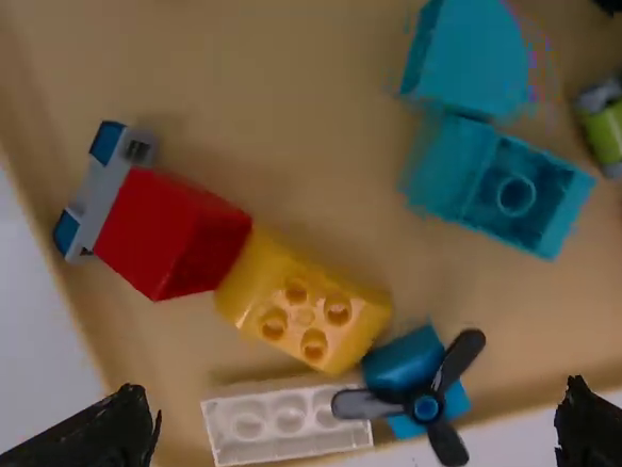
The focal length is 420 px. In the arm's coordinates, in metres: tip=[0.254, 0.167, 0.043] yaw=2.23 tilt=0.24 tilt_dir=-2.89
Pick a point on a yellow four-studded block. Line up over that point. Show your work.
Yellow four-studded block: at (304, 309)
Where the gripper would land: (336, 321)
Offset right in the picture ≈ -0.012 m
Offset up in the picture ≈ 0.004 m
Picture right, in the arm's axes = (cos(yaw), sin(yaw)) = (cos(2.23), sin(2.23)) = (-0.612, 0.790)
Picture up, in the arm's axes = (-sin(yaw), cos(yaw)) = (-0.790, -0.612)
Move = offset right × picture right + offset up × picture up = -0.012 × (-0.612, 0.790) + 0.004 × (-0.790, -0.612) = (0.004, -0.012) m
Goal = tip + move = (0.254, 0.167) + (0.004, -0.012) = (0.258, 0.155) m
Distance to move = √(0.004² + (-0.012)²) = 0.013 m
Lined up already (within 0.02 m)? 0.013 < 0.02, so yes
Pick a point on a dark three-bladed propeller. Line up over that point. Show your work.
Dark three-bladed propeller: at (425, 405)
Where the gripper would land: (336, 321)
Offset right in the picture ≈ 0.032 m
Offset up in the picture ≈ -0.032 m
Picture right, in the arm's axes = (cos(yaw), sin(yaw)) = (cos(2.23), sin(2.23)) = (-0.612, 0.790)
Picture up, in the arm's axes = (-sin(yaw), cos(yaw)) = (-0.790, -0.612)
Move = offset right × picture right + offset up × picture up = 0.032 × (-0.612, 0.790) + (-0.032) × (-0.790, -0.612) = (0.006, 0.045) m
Goal = tip + move = (0.254, 0.167) + (0.006, 0.045) = (0.260, 0.212) m
Distance to move = √(0.006² + 0.045²) = 0.045 m
Lined up already (within 0.02 m)? 0.045 ≥ 0.02, so no
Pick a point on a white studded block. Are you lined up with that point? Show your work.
White studded block: at (282, 425)
Where the gripper would land: (336, 321)
Offset right in the picture ≈ -0.022 m
Offset up in the picture ≈ -0.050 m
Picture right, in the arm's axes = (cos(yaw), sin(yaw)) = (cos(2.23), sin(2.23)) = (-0.612, 0.790)
Picture up, in the arm's axes = (-sin(yaw), cos(yaw)) = (-0.790, -0.612)
Move = offset right × picture right + offset up × picture up = -0.022 × (-0.612, 0.790) + (-0.050) × (-0.790, -0.612) = (0.053, 0.013) m
Goal = tip + move = (0.254, 0.167) + (0.053, 0.013) = (0.307, 0.180) m
Distance to move = √(0.053² + 0.013²) = 0.055 m
Lined up (within 0.02 m)? 0.055 ≥ 0.02, so no
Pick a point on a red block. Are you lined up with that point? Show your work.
Red block: at (172, 236)
Where the gripper would land: (336, 321)
Offset right in the picture ≈ -0.051 m
Offset up in the picture ≈ 0.033 m
Picture right, in the arm's axes = (cos(yaw), sin(yaw)) = (cos(2.23), sin(2.23)) = (-0.612, 0.790)
Picture up, in the arm's axes = (-sin(yaw), cos(yaw)) = (-0.790, -0.612)
Move = offset right × picture right + offset up × picture up = -0.051 × (-0.612, 0.790) + 0.033 × (-0.790, -0.612) = (0.005, -0.060) m
Goal = tip + move = (0.254, 0.167) + (0.005, -0.060) = (0.259, 0.107) m
Distance to move = √(0.005² + (-0.060)²) = 0.060 m
Lined up (within 0.02 m)? 0.060 ≥ 0.02, so no
